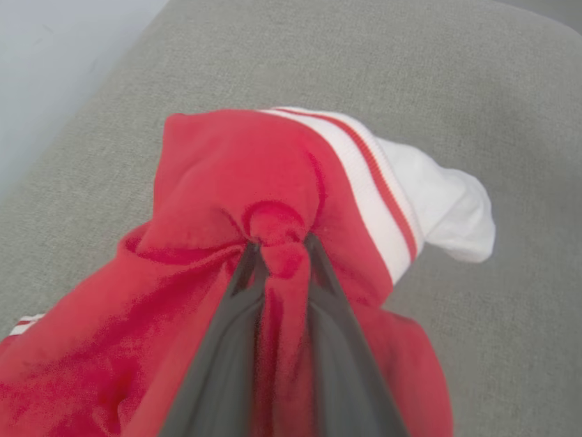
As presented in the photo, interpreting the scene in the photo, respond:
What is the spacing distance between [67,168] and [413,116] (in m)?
0.302

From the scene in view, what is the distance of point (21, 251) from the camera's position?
24.4 centimetres

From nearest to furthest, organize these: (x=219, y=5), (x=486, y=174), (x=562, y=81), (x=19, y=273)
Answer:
(x=19, y=273)
(x=486, y=174)
(x=562, y=81)
(x=219, y=5)

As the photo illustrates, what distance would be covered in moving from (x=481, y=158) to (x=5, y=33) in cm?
50.5

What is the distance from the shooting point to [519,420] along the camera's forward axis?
20.2 centimetres

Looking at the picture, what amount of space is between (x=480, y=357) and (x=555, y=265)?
4.02 inches

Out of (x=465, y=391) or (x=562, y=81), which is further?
(x=562, y=81)

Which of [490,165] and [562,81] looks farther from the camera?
[562,81]

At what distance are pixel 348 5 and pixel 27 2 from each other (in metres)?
0.362

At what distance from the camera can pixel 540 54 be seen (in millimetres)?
353

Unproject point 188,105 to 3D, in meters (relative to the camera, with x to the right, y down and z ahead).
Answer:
(-0.094, -0.104, 0.312)

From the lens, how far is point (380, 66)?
0.340 meters

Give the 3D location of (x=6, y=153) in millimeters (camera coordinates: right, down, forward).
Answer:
(-340, -77, 400)

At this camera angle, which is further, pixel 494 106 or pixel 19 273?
pixel 494 106

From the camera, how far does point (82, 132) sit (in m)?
0.303

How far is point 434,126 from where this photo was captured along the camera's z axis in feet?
0.996

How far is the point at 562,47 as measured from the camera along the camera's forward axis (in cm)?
35.8

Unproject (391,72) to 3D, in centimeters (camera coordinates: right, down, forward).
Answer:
(9.9, -14.6, 33.6)

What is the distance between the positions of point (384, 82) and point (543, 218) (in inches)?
7.23

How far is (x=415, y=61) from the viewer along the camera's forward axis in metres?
0.346

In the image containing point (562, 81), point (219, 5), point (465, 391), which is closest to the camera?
point (465, 391)

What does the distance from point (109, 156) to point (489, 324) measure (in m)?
0.317

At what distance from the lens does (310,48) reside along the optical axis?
0.350 meters
